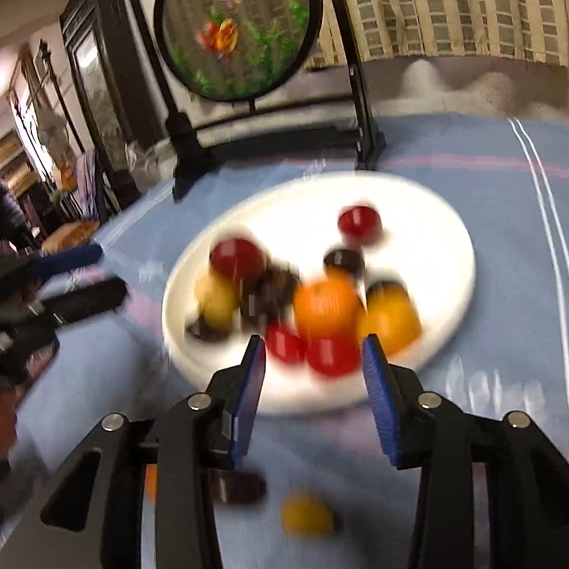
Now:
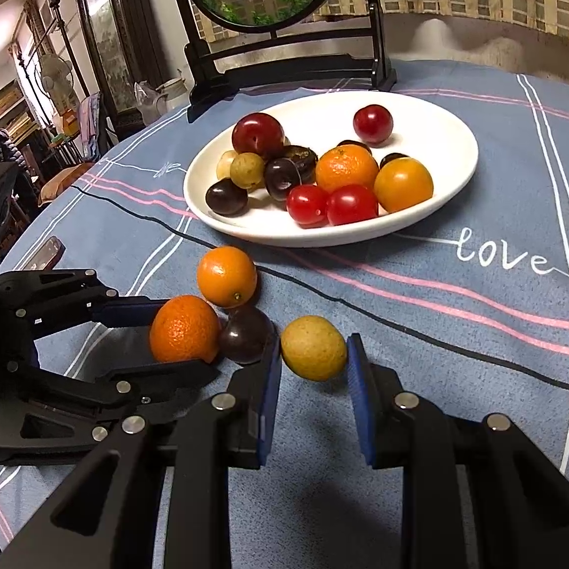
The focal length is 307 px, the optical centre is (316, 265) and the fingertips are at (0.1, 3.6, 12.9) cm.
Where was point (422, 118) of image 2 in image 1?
[413, 208]
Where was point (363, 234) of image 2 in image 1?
[343, 399]
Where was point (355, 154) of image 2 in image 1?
[334, 291]
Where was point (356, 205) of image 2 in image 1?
[336, 360]
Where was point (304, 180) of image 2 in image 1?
[284, 315]
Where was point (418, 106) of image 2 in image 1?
[407, 192]
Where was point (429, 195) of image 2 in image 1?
[417, 335]
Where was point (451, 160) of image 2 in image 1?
[444, 269]
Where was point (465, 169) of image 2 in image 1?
[460, 282]
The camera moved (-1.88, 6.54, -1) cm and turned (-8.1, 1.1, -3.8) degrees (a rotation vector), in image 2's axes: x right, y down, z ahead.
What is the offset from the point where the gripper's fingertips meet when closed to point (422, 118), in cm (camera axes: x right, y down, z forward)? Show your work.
Same point in image 1: (413, 208)
Lens distortion: too large to triangulate
Depth by eye ≈ 26.8 cm
Right of the camera ≈ 10.7 cm
Down from the camera ≈ -14.7 cm
From the fingertips = (right, down, depth) − fingertips = (10.7, -14.7, 26.8) − (0.1, 3.6, 12.9) = (10.6, -18.3, 13.9) cm
If I closed now, would that point be between the fingertips? no
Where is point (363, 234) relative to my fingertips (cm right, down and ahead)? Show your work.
Same point in image 1: (343, 399)
Lens distortion: too large to triangulate
Depth by eye ≈ 16.7 cm
Right of the camera = (x − centre x) × depth / focal length = (363 − 316) × 16.7 / 307 = 2.6 cm
Down from the camera = (y − centre y) × depth / focal length = (234 − 265) × 16.7 / 307 = -1.7 cm
From the fingertips = (right, down, depth) − fingertips = (2.6, -1.7, 16.7) − (0.1, 3.6, 12.9) = (2.5, -5.3, 3.8) cm
If I closed now, would that point be between the fingertips? no
